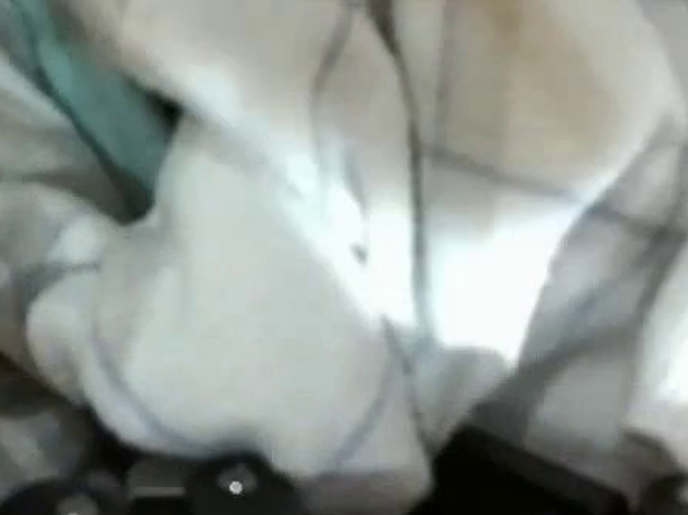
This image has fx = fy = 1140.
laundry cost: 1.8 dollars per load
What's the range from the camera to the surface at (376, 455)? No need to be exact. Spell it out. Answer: one hundred thirty-one millimetres
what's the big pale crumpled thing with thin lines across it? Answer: a piece of checked cloth
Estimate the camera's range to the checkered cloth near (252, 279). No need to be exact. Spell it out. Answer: one hundred thirty-two millimetres
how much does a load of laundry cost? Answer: it costs 1.8 dollars per load.
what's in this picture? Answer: a blurry close-up of a crumpled pale cloth with thin dark lines on it, with a bit of teal at the upper left and some dark parts along the bottom.
